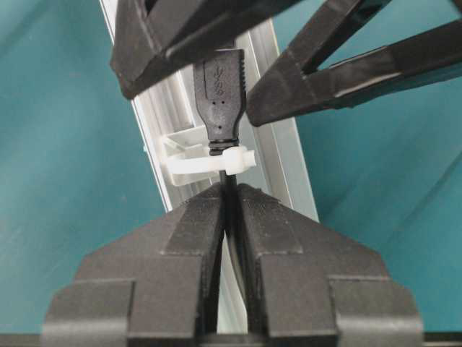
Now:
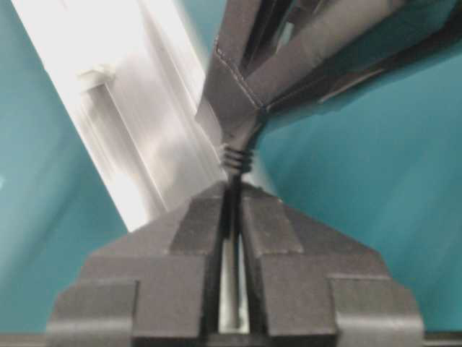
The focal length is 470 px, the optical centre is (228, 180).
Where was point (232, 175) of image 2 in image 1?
moved
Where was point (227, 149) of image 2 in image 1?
moved
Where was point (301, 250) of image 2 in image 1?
on the gripper
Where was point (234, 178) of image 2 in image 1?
moved
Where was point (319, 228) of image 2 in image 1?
on the gripper
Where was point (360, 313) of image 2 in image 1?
on the gripper
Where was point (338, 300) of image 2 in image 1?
on the gripper
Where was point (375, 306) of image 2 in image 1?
on the gripper
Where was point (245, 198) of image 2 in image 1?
on the gripper
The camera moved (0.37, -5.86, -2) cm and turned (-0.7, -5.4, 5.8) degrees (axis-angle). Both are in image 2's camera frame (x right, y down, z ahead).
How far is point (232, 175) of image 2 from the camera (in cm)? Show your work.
In image 1: it moved, so can't triangulate
Estimated depth ≈ 13.5 cm
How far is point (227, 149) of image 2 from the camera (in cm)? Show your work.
In image 1: it moved, so can't triangulate
Estimated depth ≈ 13.5 cm
